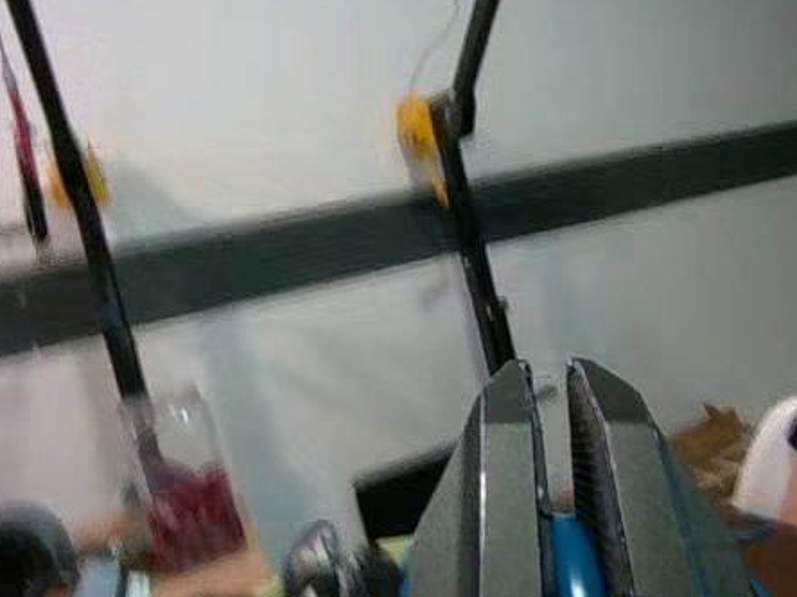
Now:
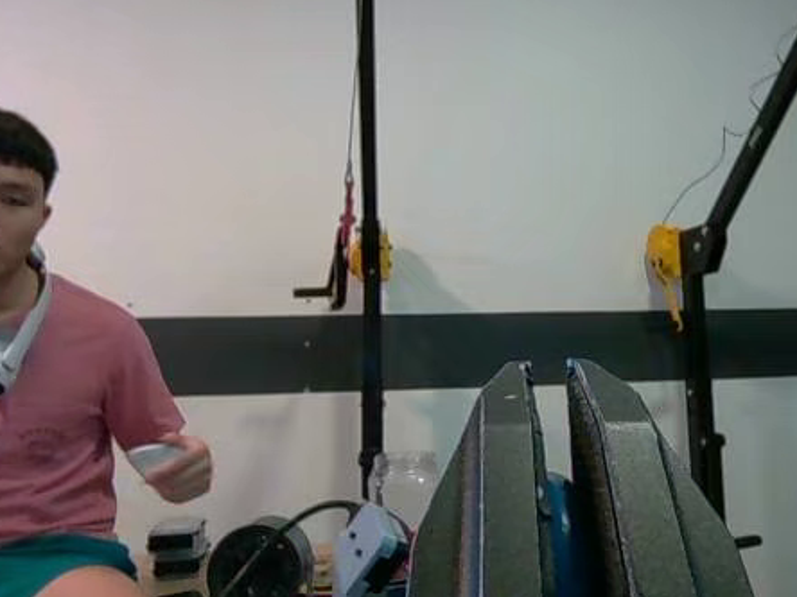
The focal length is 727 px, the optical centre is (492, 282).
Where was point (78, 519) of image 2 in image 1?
out of view
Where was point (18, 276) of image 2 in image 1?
out of view
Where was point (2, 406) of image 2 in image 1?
out of view
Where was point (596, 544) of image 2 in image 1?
on the gripper
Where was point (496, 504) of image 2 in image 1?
on the gripper
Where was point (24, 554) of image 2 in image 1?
out of view
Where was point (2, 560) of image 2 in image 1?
out of view
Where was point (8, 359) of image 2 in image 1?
out of view
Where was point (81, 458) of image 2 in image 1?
out of view
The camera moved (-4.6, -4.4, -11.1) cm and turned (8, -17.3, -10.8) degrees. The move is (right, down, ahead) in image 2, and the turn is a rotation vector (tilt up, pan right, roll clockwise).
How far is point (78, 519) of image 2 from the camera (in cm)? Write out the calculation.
Match in image 1: out of view, so can't triangulate
Depth ≈ 111.8 cm
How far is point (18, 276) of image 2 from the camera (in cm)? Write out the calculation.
Match in image 1: out of view, so can't triangulate
Depth ≈ 106.3 cm
